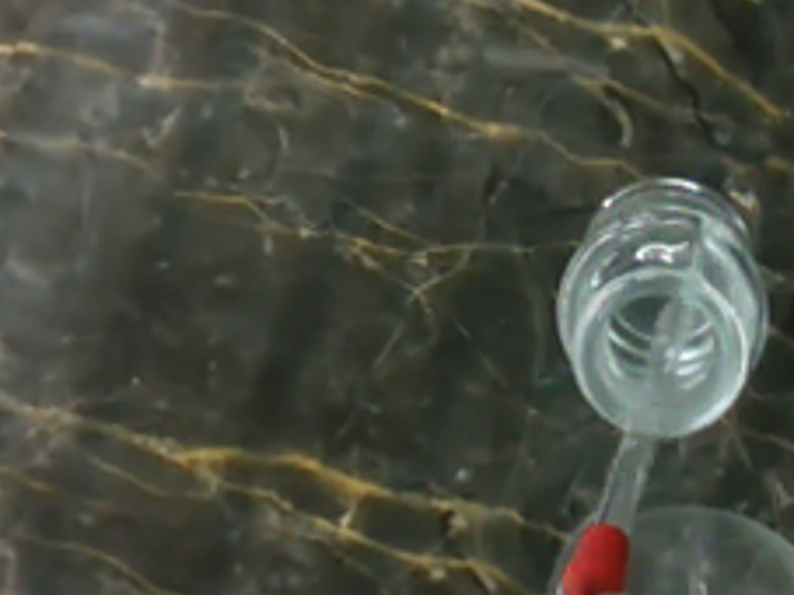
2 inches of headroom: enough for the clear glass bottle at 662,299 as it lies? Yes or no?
No

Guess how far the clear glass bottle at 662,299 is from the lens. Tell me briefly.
That's 12.4 inches.

